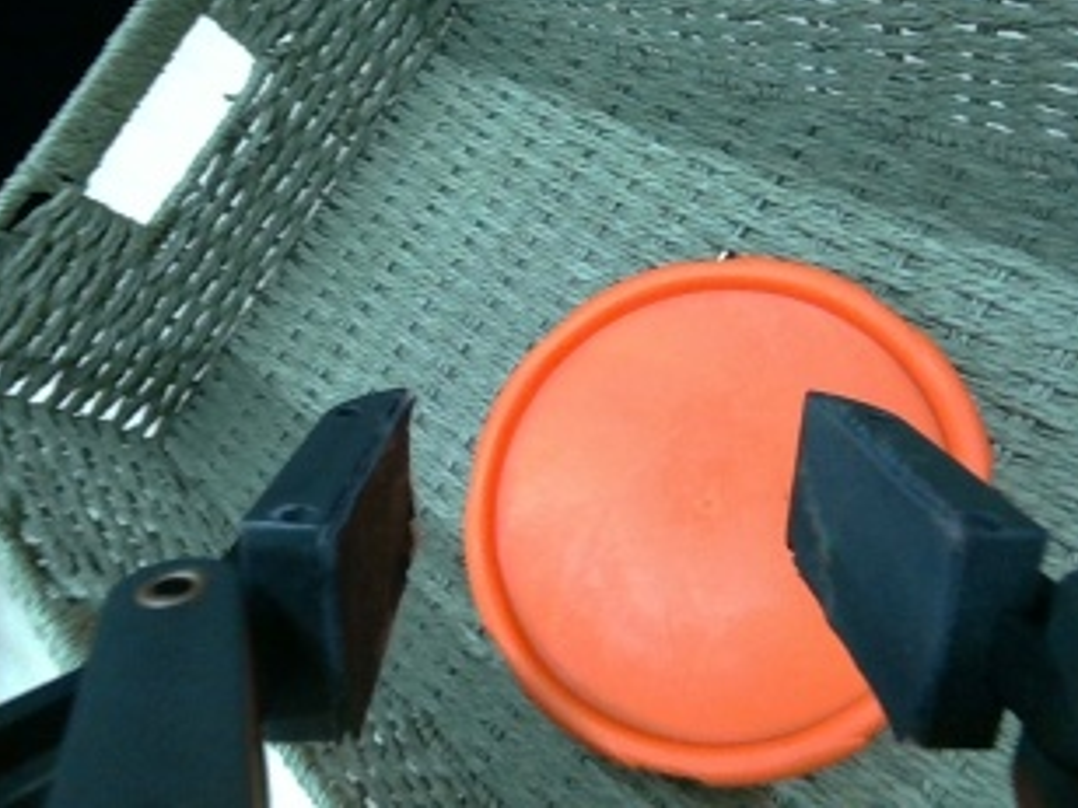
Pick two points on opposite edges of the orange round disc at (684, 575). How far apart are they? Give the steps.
Actual size ~ 14.6 cm
Opposite edges: (607, 757), (813, 271)
Apparent size = sqrt((813 - 607)**2 + (757 - 271)**2) = 528 px
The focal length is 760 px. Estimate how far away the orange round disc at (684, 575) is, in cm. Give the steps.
Distance from the camera = focal length * actual size / apparent size = 760 * 14.6 / 528 = 21.0 cm
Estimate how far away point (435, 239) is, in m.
0.318
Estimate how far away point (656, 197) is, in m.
0.277
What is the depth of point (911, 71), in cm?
21.7
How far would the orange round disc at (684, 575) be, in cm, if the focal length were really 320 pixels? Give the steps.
Distance from the camera = focal length * actual size / apparent size = 320 * 14.6 / 528 = 8.8 cm
